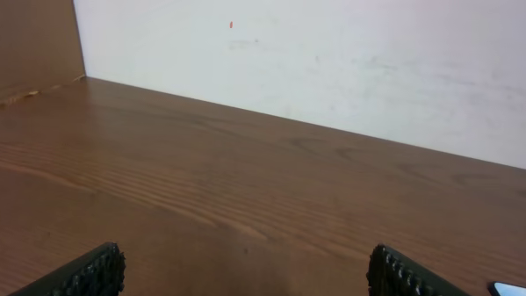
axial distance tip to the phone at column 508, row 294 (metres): 0.13
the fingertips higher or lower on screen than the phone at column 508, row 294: higher
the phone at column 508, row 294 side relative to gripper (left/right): right
